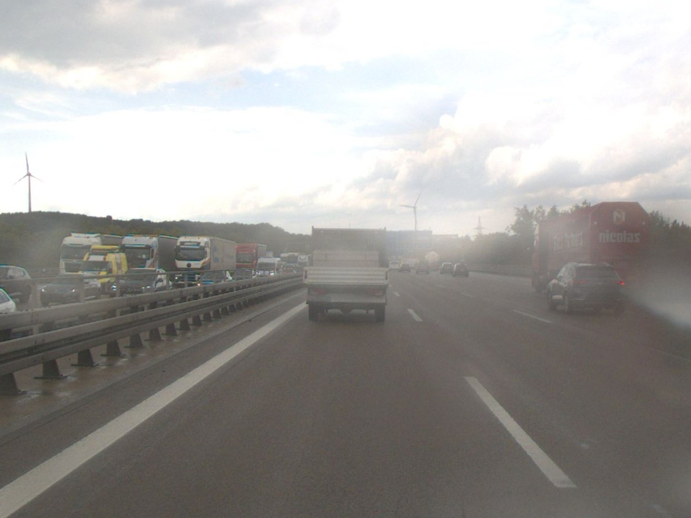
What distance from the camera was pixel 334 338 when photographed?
57.0 feet

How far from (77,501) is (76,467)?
1.03 m

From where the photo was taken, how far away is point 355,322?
856 inches

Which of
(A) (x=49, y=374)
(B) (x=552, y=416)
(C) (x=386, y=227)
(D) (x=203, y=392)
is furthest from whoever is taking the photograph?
(C) (x=386, y=227)

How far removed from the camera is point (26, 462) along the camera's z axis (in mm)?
6647

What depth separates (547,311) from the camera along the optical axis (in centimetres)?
2744

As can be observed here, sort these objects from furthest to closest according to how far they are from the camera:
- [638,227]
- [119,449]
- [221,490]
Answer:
1. [638,227]
2. [119,449]
3. [221,490]

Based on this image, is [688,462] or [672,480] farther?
[688,462]

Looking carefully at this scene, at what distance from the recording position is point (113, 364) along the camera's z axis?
1210cm

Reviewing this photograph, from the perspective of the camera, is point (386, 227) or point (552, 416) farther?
point (386, 227)

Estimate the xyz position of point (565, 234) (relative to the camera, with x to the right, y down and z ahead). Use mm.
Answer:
(10494, -1088, 43073)

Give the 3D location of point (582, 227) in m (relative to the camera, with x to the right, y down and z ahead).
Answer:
(9.78, -1.26, 37.35)

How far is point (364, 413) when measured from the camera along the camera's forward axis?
8869 mm

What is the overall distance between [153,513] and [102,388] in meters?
5.15

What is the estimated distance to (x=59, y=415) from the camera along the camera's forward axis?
874cm

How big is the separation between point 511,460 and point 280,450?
180cm

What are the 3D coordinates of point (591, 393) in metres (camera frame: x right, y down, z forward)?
(2.78, 1.46, 10.24)

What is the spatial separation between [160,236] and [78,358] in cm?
6357

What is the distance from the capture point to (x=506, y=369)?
494 inches

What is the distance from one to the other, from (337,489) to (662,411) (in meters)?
4.41

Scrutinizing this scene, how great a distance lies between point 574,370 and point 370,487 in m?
7.12

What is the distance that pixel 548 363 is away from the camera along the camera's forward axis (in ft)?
44.7

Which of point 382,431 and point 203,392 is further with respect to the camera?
point 203,392
